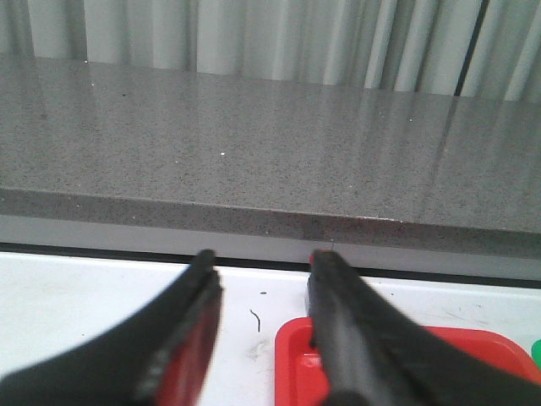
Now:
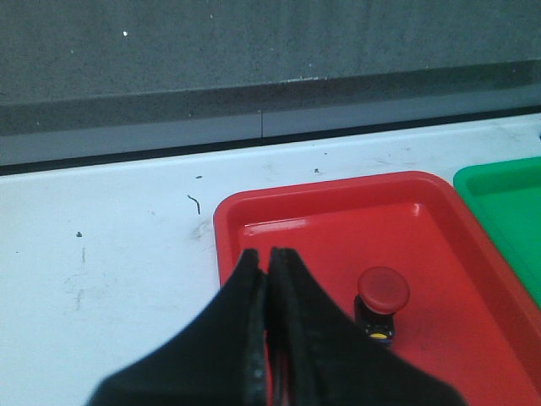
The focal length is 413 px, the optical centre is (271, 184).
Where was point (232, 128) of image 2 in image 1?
[303, 251]
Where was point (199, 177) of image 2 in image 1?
[263, 293]
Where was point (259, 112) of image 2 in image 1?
[331, 241]
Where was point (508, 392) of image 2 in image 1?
out of view
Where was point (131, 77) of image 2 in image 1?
[223, 191]
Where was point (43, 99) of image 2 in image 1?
[145, 197]
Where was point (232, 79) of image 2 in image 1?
[312, 207]
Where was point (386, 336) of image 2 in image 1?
out of view
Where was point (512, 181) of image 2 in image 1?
out of view
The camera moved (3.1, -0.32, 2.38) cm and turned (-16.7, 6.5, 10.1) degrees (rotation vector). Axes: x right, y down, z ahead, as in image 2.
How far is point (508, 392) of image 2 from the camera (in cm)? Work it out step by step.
In image 1: out of view, so can't triangulate
Estimated depth ~ 33.1 cm
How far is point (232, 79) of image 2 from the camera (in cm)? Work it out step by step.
In image 1: (312, 207)
Lens distortion: small
With the camera's turn undone = (312, 207) rotated by (16.7, -6.5, -10.1) degrees = (258, 82)
Shift in x = 258 - 232 = 26 px
Pixels from centre = 258 - 271 = -13 px
Depth = (focal length * move right - pixels from centre * move ahead) / shift = (413 * 3.1 - (-13) * 2.38) / 26 = (1280.3 - (-30.94)) / 26 = 1311.24 / 26 = 50.4 cm
